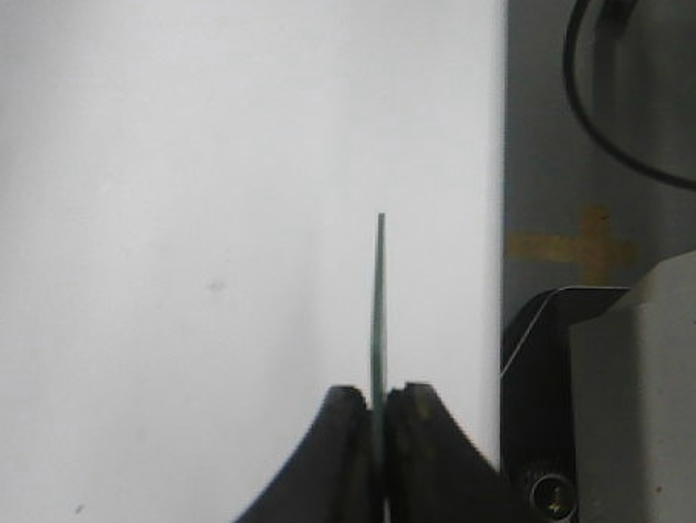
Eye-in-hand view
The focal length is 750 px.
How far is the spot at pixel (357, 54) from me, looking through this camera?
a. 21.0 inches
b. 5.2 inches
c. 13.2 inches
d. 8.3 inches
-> c
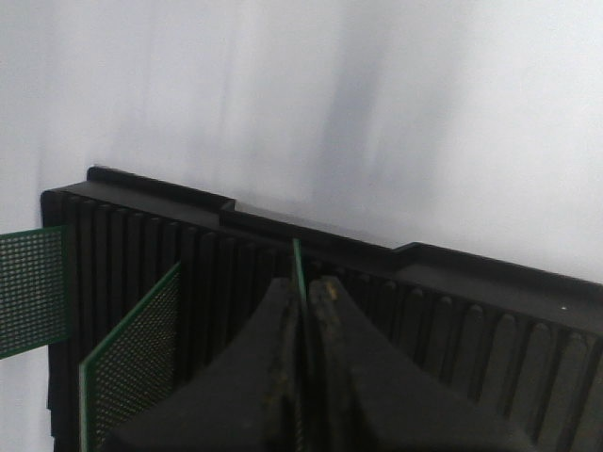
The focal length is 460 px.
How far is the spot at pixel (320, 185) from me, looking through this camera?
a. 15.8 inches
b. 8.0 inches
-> b
